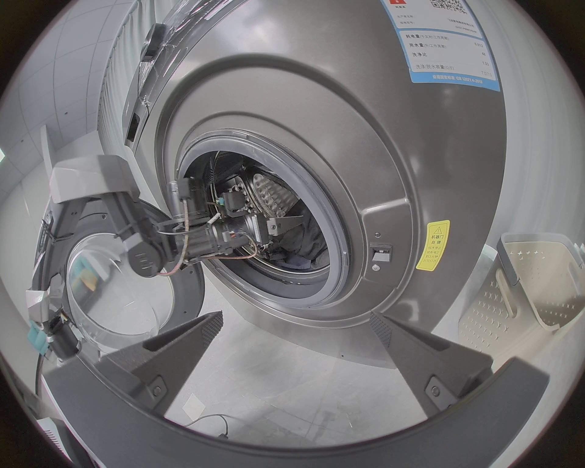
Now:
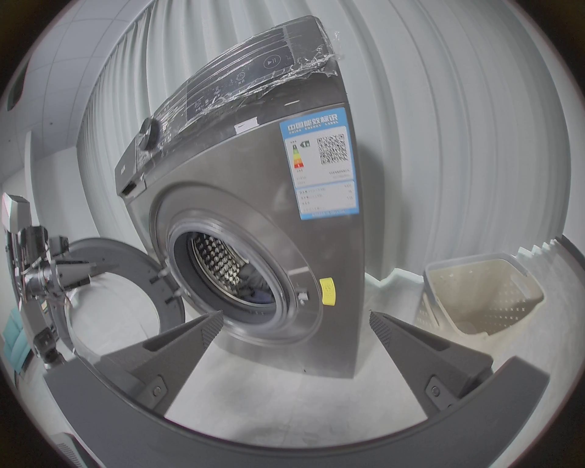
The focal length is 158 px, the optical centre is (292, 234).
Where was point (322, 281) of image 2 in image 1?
[431, 226]
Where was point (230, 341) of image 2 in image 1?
[257, 314]
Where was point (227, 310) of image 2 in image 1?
[254, 278]
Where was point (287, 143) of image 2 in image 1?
out of view
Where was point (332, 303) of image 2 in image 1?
[431, 267]
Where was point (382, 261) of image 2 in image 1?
hidden
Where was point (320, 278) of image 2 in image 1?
[430, 221]
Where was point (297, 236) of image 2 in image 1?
[402, 120]
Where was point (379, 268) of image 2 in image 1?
hidden
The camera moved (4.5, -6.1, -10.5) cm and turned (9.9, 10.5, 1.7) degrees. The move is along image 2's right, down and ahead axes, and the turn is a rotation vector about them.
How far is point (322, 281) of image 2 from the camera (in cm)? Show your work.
Match in image 1: (431, 226)
Lens distortion: too large to triangulate
Depth ~ 22.0 cm
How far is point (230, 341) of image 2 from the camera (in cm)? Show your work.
Match in image 1: (257, 314)
Lens distortion: too large to triangulate
Depth ~ 49.1 cm
